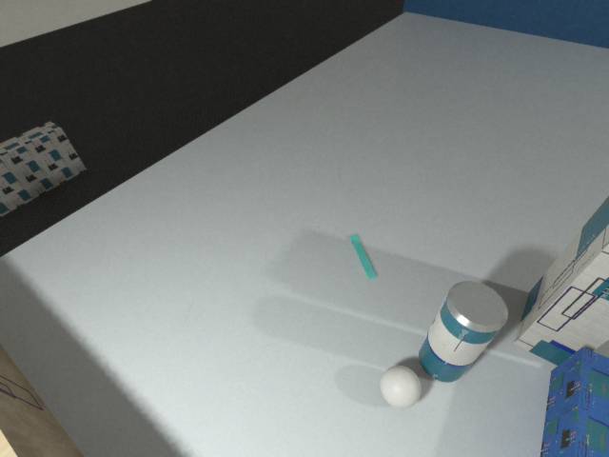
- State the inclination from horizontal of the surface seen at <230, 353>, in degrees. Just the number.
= 0
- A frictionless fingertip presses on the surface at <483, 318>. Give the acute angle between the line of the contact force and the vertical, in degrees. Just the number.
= 0
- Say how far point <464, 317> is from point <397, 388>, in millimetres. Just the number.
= 111
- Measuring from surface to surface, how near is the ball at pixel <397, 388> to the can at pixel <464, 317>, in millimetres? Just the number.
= 21
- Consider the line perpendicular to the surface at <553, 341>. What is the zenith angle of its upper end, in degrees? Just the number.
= 90
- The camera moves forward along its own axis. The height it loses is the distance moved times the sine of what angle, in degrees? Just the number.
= 48
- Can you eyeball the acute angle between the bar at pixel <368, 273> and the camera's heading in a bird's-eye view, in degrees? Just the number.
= 13
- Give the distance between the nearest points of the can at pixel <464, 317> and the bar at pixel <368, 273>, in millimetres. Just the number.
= 108
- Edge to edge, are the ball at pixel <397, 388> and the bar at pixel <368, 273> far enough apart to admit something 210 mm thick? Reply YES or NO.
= NO
